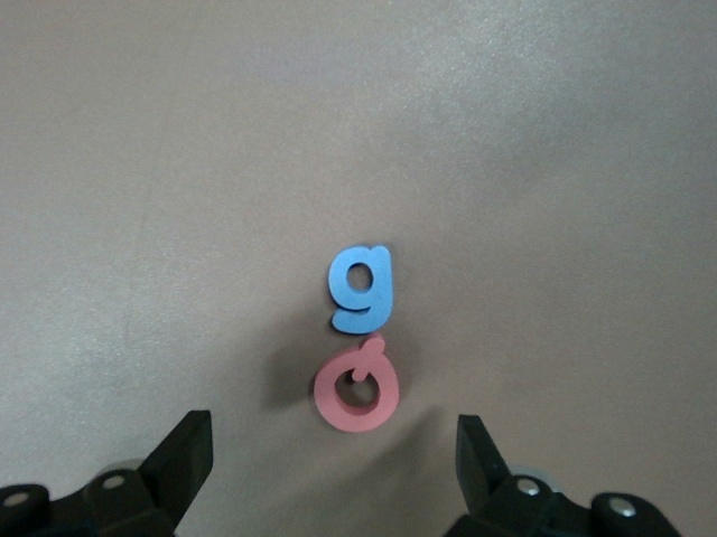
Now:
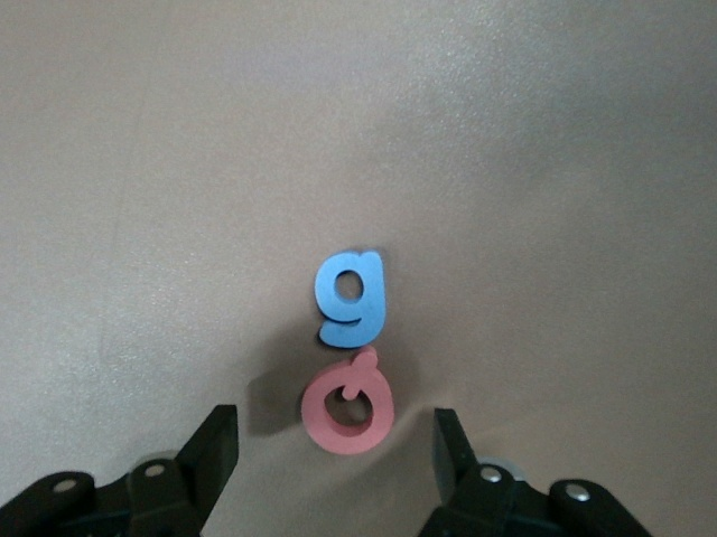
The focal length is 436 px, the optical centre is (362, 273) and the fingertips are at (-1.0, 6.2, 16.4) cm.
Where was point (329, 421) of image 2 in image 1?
[339, 401]
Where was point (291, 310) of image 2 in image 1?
[305, 299]
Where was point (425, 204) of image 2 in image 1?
[429, 203]
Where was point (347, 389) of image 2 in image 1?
[357, 372]
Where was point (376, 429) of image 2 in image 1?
[383, 408]
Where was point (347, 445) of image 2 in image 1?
[355, 424]
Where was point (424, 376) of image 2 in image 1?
[425, 360]
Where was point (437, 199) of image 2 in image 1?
[440, 199]
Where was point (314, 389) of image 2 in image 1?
[326, 372]
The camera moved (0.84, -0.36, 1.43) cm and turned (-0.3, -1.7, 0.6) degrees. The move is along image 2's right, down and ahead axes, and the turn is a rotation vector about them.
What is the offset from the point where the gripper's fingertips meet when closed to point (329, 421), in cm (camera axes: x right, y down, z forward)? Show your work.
In image 1: (339, 401)
Lens distortion: small
With the camera's turn undone = (339, 401) rotated by (0.3, 1.7, -0.6) degrees = (353, 399)
Parallax in x = 353 - 329 = 24 px
Pixels from centre = 353 - 362 = -9 px
Depth = (focal length · move right - pixels from centre · move ahead) / parallax = (436 · 0.84 - (-9) · 1.43) / 24 = (366.24 - (-12.87)) / 24 = 379.11 / 24 = 15.8 cm
Right of the camera = (x - centre x) · depth / focal length = (329 - 362) · 15.8 / 436 = -1.2 cm
Down from the camera = (y - centre y) · depth / focal length = (421 - 273) · 15.8 / 436 = 5.4 cm
Offset = (right, down, depth) - fingertips = (-1.2, 5.4, 15.8) - (-1.0, 6.2, 16.4) = (-0.2, -0.8, -0.6) cm
Would closing now pinch that exact spot? yes
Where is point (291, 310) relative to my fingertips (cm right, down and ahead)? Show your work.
In image 1: (305, 299)
Lens distortion: small
With the camera's turn undone = (305, 299) rotated by (0.3, 1.7, -0.6) degrees = (318, 297)
Parallax in x = 318 - 291 = 27 px
Pixels from centre = 318 - 362 = -44 px
Depth = (focal length · move right - pixels from centre · move ahead) / parallax = (436 · 0.84 - (-44) · 1.43) / 27 = (366.24 - (-62.92)) / 27 = 429.16 / 27 = 15.9 cm
Right of the camera = (x - centre x) · depth / focal length = (291 - 362) · 15.9 / 436 = -2.6 cm
Down from the camera = (y - centre y) · depth / focal length = (310 - 273) · 15.9 / 436 = 1.3 cm
Offset = (right, down, depth) - fingertips = (-2.6, 1.3, 15.9) - (-1.0, 6.2, 16.4) = (-1.6, -4.9, -0.5) cm
Would closing now pinch that exact spot? no
